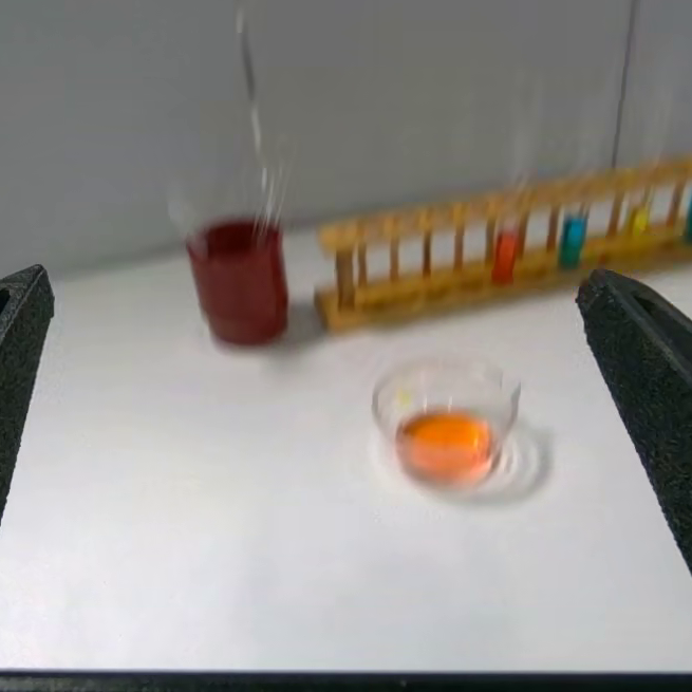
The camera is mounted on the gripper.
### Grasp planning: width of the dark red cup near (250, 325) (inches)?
about 2.9 inches

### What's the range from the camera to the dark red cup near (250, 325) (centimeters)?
about 56.3 centimeters

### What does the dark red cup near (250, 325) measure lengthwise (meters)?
about 0.109 meters

